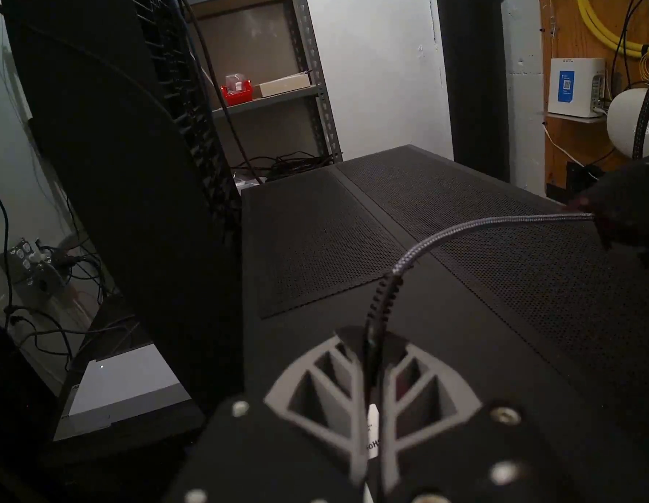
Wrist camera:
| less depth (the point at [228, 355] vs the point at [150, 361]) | The point at [228, 355] |
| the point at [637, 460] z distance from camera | 0.121 m |
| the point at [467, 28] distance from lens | 1.340 m |
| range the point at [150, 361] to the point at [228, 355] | 0.412 m |
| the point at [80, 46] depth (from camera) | 0.309 m |
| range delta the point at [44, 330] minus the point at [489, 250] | 0.758 m |
